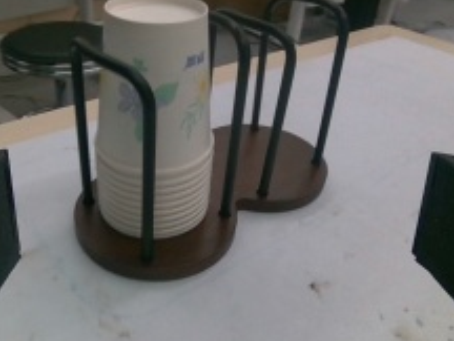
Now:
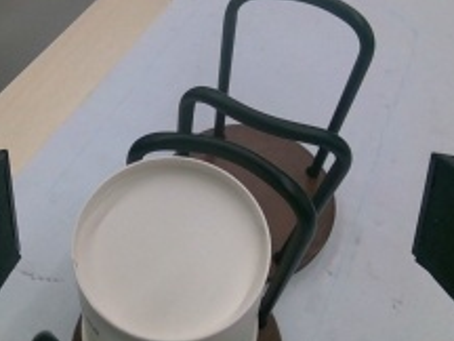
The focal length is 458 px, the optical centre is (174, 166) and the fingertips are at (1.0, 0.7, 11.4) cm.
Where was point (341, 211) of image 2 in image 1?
[330, 194]
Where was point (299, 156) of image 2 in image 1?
[303, 148]
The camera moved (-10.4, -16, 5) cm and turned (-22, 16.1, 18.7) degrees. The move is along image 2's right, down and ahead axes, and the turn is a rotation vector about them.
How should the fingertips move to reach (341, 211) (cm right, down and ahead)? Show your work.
Match in image 1: (330, 194)
Lens distortion: small
Without the rotation = (330, 194) rotated by (22, -16.1, -18.7) degrees = (174, -14)
Disparity in y = -14 - 211 = -225 px
Pixels from centre = -14 - 166 = -180 px
Depth = (focal length · move down - pixels from centre · move ahead) / disparity = (458 · (-16) - (-180) · 5) / (-225) = (-7328 - (-900)) / (-225) = -6428 / (-225) = 28.6 cm
Right of the camera = (x - centre x) · depth / focal length = (341 - 174) · 28.6 / 458 = 10.4 cm
Down from the camera = (y - centre y) · depth / focal length = (211 - 166) · 28.6 / 458 = 2.8 cm
From the fingertips = (right, down, depth) - fingertips = (10.4, 2.8, 28.6) - (1.0, 0.7, 11.4) = (9.4, 2.1, 17.2) cm
Would closing now pinch that exact spot? no
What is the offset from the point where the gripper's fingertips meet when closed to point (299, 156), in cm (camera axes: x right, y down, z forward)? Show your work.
Match in image 1: (303, 148)
Lens distortion: small
Without the rotation = (303, 148) rotated by (22, -16.1, -18.7) degrees = (134, -57)
Disparity in y = -57 - 156 = -213 px
Pixels from centre = -57 - 166 = -223 px
Depth = (focal length · move down - pixels from centre · move ahead) / disparity = (458 · (-16) - (-223) · 5) / (-213) = (-7328 - (-1115)) / (-213) = -6213 / (-213) = 29.2 cm
Right of the camera = (x - centre x) · depth / focal length = (299 - 174) · 29.2 / 458 = 8.0 cm
Down from the camera = (y - centre y) · depth / focal length = (156 - 166) · 29.2 / 458 = -0.6 cm
From the fingertips = (right, down, depth) - fingertips = (8.0, -0.6, 29.2) - (1.0, 0.7, 11.4) = (7.0, -1.3, 17.8) cm
Would closing now pinch that exact spot? no
